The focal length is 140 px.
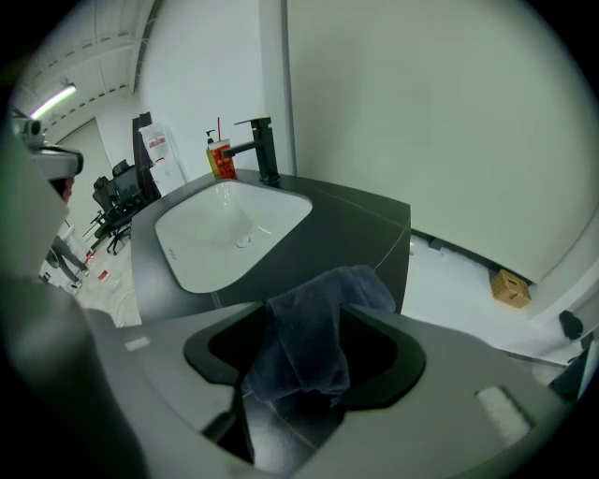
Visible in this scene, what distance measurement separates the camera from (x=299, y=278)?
0.557 ft

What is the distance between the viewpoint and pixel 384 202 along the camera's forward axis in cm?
28.2

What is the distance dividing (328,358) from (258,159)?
437 mm

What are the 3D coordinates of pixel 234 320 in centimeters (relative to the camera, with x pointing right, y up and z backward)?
(-3.5, -4.2, -6.0)

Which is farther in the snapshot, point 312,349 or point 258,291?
point 258,291

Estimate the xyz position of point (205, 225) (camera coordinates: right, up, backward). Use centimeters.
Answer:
(-31.4, 3.4, -39.4)

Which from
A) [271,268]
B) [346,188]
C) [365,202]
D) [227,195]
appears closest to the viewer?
[271,268]

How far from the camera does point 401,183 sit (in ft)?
1.43

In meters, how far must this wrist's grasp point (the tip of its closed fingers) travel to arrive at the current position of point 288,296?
0.009

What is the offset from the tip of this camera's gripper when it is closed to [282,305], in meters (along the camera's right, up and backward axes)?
(-0.011, -0.004, -0.001)

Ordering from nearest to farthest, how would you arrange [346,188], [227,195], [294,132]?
1. [346,188]
2. [227,195]
3. [294,132]

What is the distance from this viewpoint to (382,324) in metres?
0.06

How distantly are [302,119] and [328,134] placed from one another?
128 mm

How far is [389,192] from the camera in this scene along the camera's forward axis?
48.1cm

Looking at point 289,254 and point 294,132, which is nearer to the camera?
point 289,254

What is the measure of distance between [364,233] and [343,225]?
38 mm

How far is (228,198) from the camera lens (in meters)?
0.45

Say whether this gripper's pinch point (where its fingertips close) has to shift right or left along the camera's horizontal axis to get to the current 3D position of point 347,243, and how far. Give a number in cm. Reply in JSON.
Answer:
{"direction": "right", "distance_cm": 7.5}

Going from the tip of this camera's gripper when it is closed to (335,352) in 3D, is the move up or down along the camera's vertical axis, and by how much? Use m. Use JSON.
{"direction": "down", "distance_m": 0.042}

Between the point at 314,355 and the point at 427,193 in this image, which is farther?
the point at 427,193

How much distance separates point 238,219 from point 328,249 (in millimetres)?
362

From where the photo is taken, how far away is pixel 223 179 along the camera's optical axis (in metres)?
0.47

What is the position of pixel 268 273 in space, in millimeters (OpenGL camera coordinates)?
(-46, -48, -176)

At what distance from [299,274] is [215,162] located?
0.51m

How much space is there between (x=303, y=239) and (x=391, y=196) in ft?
1.53

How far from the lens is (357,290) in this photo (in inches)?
4.51

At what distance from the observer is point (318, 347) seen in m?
0.10
